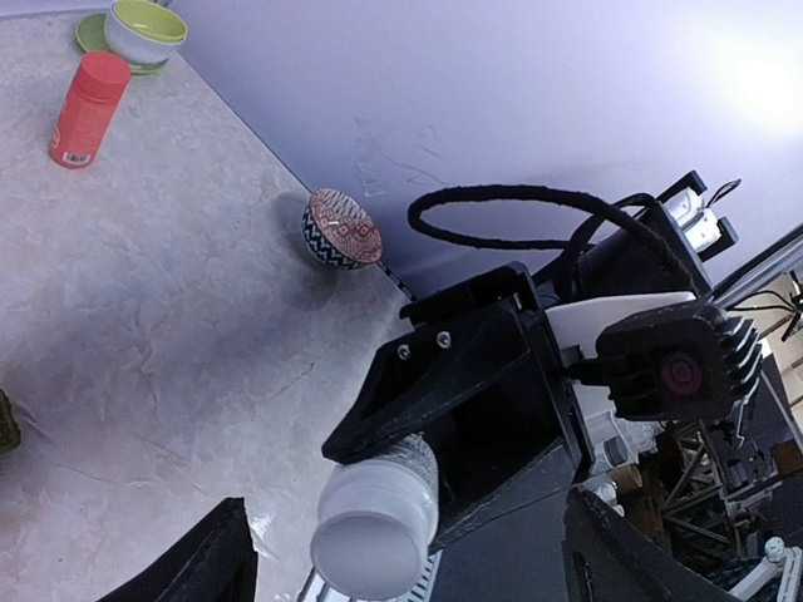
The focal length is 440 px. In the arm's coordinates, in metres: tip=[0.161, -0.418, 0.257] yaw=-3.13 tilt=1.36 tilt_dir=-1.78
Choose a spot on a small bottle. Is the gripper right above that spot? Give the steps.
Small bottle: pixel (102, 78)
Going straight down, the gripper lands at: (405, 521)
Error right in the image ≈ -0.212 m
Error up in the image ≈ 0.300 m
Image right, in the arm's axes = (cos(yaw), sin(yaw)) = (cos(-3.13), sin(-3.13)) = (-1.000, -0.012)
Image up, in the arm's axes = (-sin(yaw), cos(yaw)) = (0.012, -1.000)
Move = error right × image right + error up × image up = -0.212 × (-1.000, -0.012) + 0.300 × (0.012, -1.000) = (0.216, -0.297) m
Target = tip + move = (0.161, -0.418) + (0.216, -0.297) = (0.377, -0.715) m
Length of the move = √(0.216² + (-0.297)²) = 0.367 m
Lined up (within 0.02 m)? 0.367 ≥ 0.02, so no
